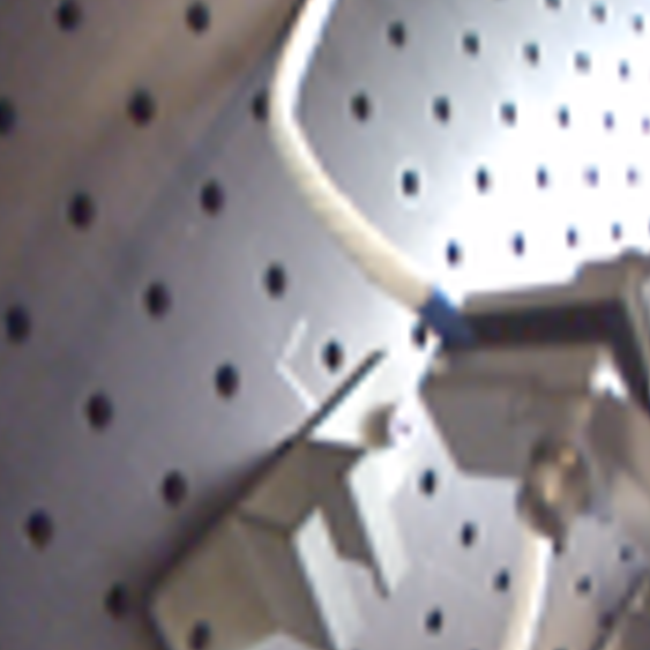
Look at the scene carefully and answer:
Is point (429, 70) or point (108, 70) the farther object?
point (429, 70)

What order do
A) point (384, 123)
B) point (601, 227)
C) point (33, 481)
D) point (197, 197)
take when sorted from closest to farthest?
point (33, 481) < point (197, 197) < point (384, 123) < point (601, 227)

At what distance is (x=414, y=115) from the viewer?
9.53 inches

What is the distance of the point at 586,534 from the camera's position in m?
0.305

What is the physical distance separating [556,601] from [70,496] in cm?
20.0

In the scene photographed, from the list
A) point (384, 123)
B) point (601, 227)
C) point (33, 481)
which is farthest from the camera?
point (601, 227)

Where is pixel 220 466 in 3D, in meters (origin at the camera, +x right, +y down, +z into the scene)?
(-0.027, 0.027, 0.198)

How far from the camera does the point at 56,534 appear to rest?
0.170m

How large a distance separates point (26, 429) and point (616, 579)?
10.19 inches

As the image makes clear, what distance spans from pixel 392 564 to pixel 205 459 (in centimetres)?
5.2

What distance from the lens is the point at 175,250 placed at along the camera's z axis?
0.190m

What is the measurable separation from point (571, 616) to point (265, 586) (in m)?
0.159

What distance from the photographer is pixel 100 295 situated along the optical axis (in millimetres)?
178

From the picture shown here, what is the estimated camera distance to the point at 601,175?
312 millimetres

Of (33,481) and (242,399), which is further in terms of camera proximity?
(242,399)

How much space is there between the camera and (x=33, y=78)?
16.7 centimetres

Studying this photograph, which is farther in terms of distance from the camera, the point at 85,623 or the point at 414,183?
the point at 414,183

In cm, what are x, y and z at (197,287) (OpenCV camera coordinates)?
(-3.2, -0.7, 19.4)

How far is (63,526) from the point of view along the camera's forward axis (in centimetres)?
17.1

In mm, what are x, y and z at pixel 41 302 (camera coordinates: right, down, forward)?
(-63, -4, 169)

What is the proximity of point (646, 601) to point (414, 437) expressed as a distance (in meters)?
0.168

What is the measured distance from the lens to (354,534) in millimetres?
197

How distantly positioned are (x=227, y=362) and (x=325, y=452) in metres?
0.030
